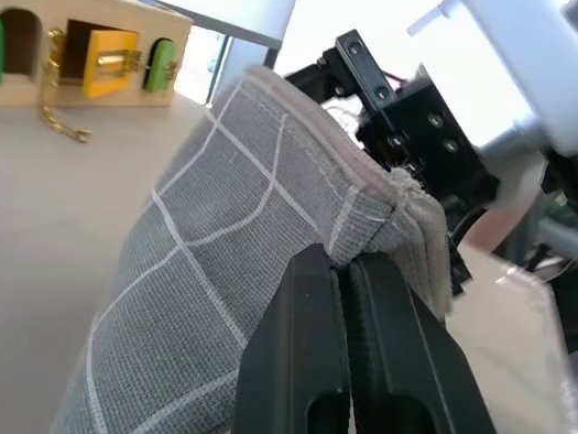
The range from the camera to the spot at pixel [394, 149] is 15.0 centimetres.
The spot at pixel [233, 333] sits 10.3 centimetres from the camera.
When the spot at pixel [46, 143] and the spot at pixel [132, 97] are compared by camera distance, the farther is the spot at pixel [132, 97].
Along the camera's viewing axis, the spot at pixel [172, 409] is 9.3 centimetres out.
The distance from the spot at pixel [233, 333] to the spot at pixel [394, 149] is 8.5 centimetres.
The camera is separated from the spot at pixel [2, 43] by 41.8 centimetres.
